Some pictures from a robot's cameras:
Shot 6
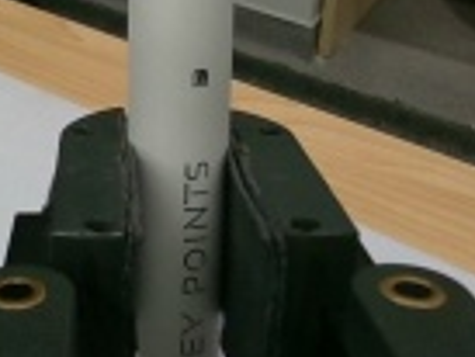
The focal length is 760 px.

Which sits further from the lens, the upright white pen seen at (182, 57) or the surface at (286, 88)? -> surface at (286, 88)
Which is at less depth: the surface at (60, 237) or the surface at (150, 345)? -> surface at (60, 237)
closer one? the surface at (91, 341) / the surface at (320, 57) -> surface at (91, 341)
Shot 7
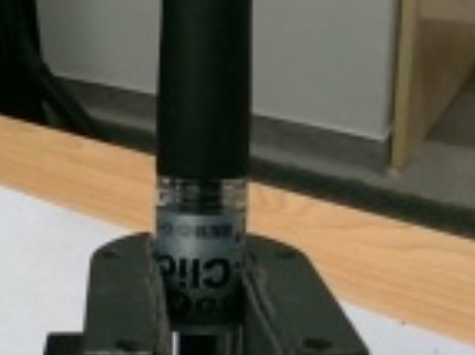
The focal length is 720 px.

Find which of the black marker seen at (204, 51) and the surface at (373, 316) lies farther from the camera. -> surface at (373, 316)
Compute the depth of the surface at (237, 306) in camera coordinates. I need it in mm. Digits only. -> 93
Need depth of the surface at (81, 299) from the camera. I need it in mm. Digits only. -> 356
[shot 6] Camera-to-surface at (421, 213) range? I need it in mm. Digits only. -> 407
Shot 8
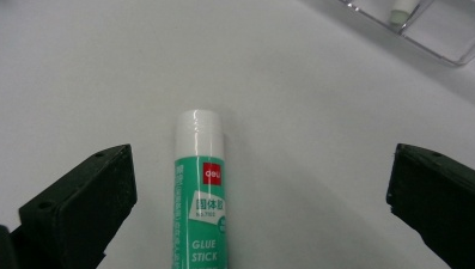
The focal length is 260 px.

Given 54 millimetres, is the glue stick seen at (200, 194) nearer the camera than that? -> No
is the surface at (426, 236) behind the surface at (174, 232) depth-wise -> No
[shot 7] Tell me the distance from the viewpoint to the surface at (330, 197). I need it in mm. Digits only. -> 1513
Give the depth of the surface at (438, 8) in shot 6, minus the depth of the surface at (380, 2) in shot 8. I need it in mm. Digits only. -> 1594
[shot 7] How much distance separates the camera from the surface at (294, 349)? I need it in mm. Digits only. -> 74
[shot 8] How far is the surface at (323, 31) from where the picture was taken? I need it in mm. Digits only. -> 178
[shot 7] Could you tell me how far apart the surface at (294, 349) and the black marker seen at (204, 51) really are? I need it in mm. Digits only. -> 39
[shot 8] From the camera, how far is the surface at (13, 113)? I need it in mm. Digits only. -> 168
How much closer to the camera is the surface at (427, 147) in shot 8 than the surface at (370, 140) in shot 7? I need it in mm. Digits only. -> 1406
